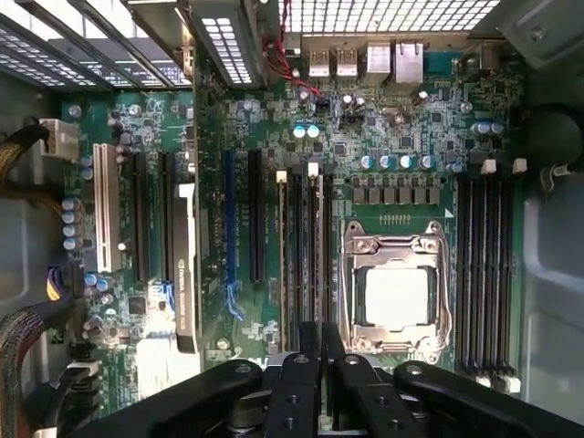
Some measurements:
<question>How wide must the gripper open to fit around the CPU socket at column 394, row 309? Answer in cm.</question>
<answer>roughly 7.3 cm</answer>
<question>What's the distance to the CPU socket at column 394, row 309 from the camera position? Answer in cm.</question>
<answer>roughly 24.7 cm</answer>
